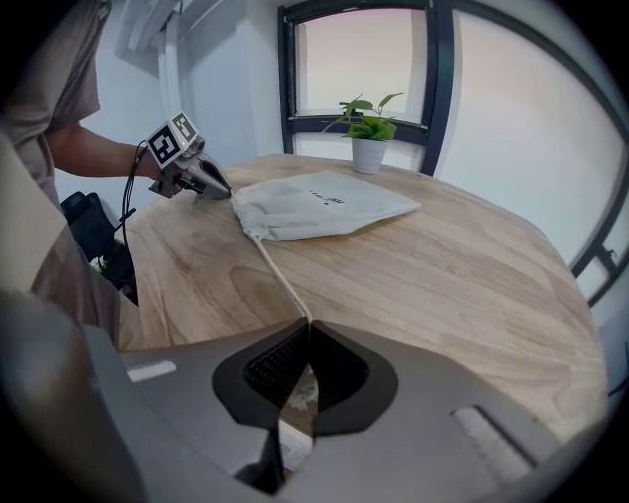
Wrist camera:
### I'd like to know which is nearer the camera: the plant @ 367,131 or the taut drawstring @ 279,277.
taut drawstring

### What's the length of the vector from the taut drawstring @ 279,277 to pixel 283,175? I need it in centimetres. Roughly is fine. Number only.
35

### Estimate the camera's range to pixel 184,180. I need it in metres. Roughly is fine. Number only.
0.22

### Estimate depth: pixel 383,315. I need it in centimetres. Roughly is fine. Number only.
12

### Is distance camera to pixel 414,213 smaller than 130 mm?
No.

